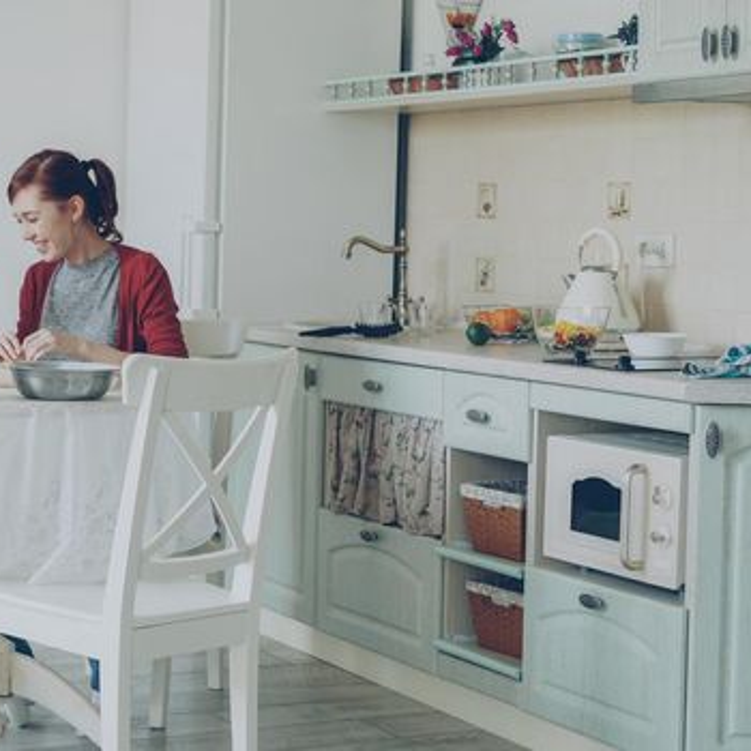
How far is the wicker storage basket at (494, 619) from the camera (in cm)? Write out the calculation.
Endpoints: (495, 584), (495, 653)
True span ≈ 15.6 cm
Span in pixels = 653 - 584 = 69 px
Focal length ≈ 1910 px
Distance from the camera = focal length · true span / span in pixels = 1910 · 15.6 / 69 = 431.8 cm
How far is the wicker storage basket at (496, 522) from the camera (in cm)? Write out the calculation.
Endpoints: (496, 481), (496, 557)
True span ≈ 16.9 cm
Span in pixels = 557 - 481 = 76 px
Distance from the camera = focal length · true span / span in pixels = 1910 · 16.9 / 76 = 424.7 cm
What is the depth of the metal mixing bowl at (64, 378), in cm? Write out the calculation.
Endpoints: (10, 372), (119, 372)
True span ≈ 21.2 cm
Span in pixels = 119 - 10 = 109 px
Distance from the camera = focal length · true span / span in pixels = 1910 · 21.2 / 109 = 371.5 cm
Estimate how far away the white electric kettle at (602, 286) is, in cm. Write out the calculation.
Endpoints: (604, 229), (604, 330)
True span ≈ 24.0 cm
Span in pixels = 330 - 229 = 101 px
Distance from the camera = focal length · true span / span in pixels = 1910 · 24.0 / 101 = 453.9 cm
